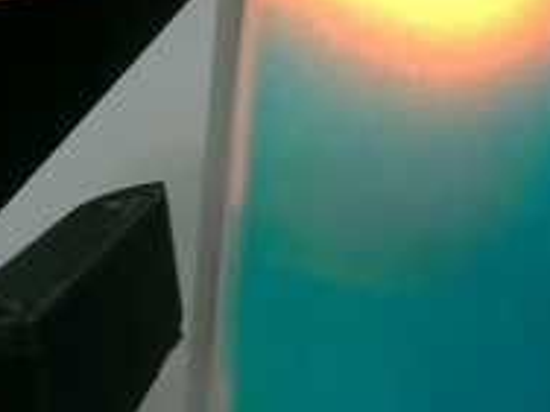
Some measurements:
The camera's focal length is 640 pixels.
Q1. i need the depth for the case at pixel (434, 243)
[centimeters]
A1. About 9.7 cm.

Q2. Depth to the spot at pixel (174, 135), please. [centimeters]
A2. Maybe 32.9 cm.

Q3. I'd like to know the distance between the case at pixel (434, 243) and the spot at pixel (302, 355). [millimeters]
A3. Roughly 26 mm.

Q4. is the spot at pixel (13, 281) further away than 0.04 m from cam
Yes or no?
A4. yes

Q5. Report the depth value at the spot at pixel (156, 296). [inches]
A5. I'd say 3.8 in.

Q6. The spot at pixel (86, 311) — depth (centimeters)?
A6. I'd say 7.9 cm.

